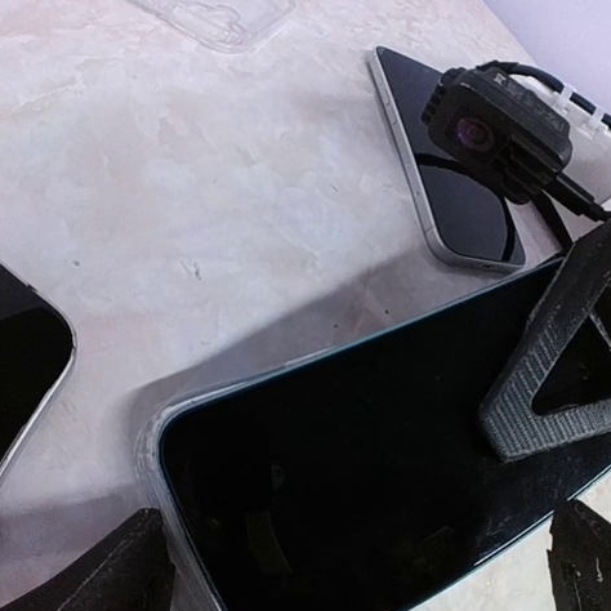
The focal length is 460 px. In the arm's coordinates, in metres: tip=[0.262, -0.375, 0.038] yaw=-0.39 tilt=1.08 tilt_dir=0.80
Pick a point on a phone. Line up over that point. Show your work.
Phone: pixel (365, 477)
Where the gripper would land: (344, 535)
Error right in the image: about 0.004 m
Error up in the image: about 0.015 m
Image right, in the arm's axes = (cos(yaw), sin(yaw)) = (cos(-0.39), sin(-0.39)) = (0.925, -0.380)
Image up, in the arm's axes = (-sin(yaw), cos(yaw)) = (0.380, 0.925)
Move = error right * image right + error up * image up = 0.004 * (0.925, -0.380) + 0.015 * (0.380, 0.925) = (0.009, 0.012) m
Target = tip + move = (0.262, -0.375) + (0.009, 0.012) = (0.271, -0.363) m
Length of the move = sqrt(0.009^2 + 0.012^2) = 0.015 m
Lined up before the move (within 0.02 m)? 0.015 < 0.02, so yes
